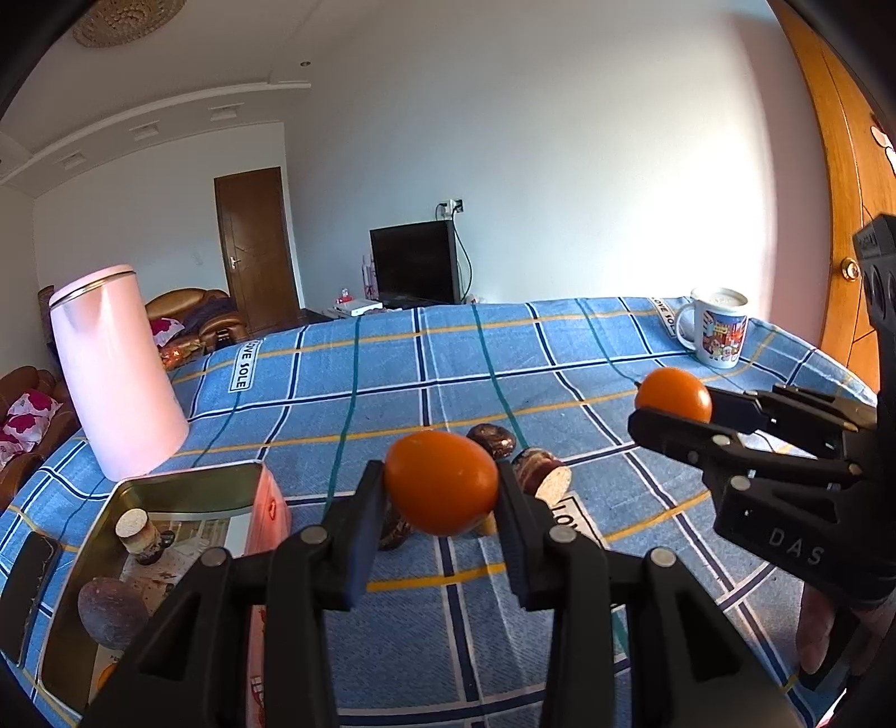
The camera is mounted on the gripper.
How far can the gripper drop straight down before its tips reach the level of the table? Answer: The drop is 8.2 cm.
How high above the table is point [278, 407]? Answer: Its height is 0.0 cm.
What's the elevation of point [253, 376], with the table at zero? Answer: It's 2.5 cm up.
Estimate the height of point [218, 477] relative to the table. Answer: It's 3.4 cm up.
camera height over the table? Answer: The camera is at 17.0 cm.
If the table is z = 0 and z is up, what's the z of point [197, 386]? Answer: It's 2.2 cm up.
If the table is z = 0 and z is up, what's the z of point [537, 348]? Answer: Its height is 1.8 cm.
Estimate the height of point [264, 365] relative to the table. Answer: Its height is 3.2 cm.
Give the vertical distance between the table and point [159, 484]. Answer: It's 3.3 cm up.
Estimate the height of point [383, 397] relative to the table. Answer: Its height is 0.0 cm.
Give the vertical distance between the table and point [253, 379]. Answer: Its height is 2.2 cm.
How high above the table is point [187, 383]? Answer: Its height is 2.6 cm.
